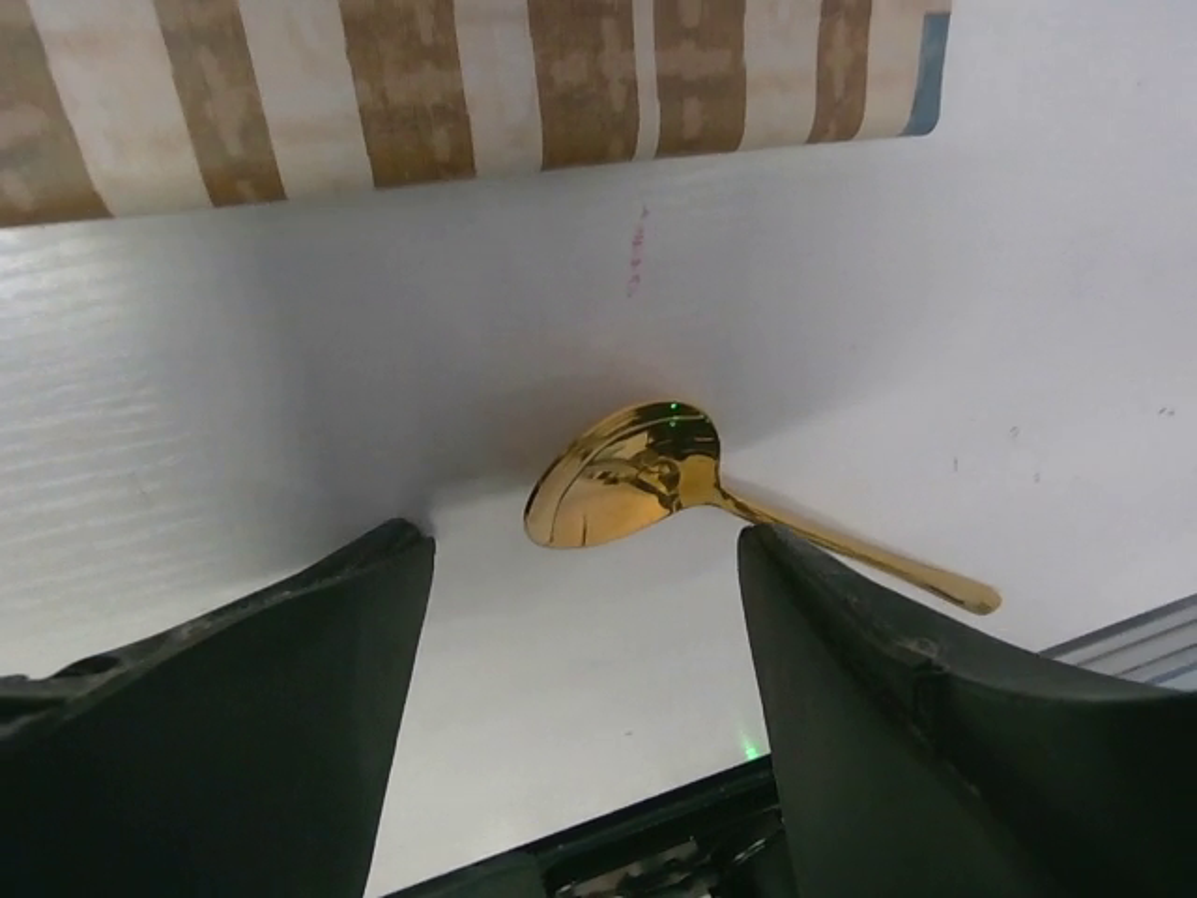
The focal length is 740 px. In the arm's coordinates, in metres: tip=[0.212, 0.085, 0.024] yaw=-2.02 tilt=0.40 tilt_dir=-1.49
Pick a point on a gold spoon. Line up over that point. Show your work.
Gold spoon: at (642, 466)
Where the gripper would land: (568, 507)
Offset right in the picture ~ 0.017 m
Offset up in the picture ~ 0.007 m
Picture right, in the arm's axes = (cos(yaw), sin(yaw)) = (cos(-2.02), sin(-2.02)) = (-0.434, -0.901)
Picture up, in the arm's axes = (-sin(yaw), cos(yaw)) = (0.901, -0.434)
Move = offset right * picture right + offset up * picture up = 0.017 * (-0.434, -0.901) + 0.007 * (0.901, -0.434) = (-0.001, -0.018) m
Target = tip + move = (0.212, 0.085) + (-0.001, -0.018) = (0.211, 0.067) m
Distance to move = sqrt((-0.001)**2 + (-0.018)**2) = 0.018 m
Lined up before the move (within 0.02 m)? 0.018 < 0.02, so yes
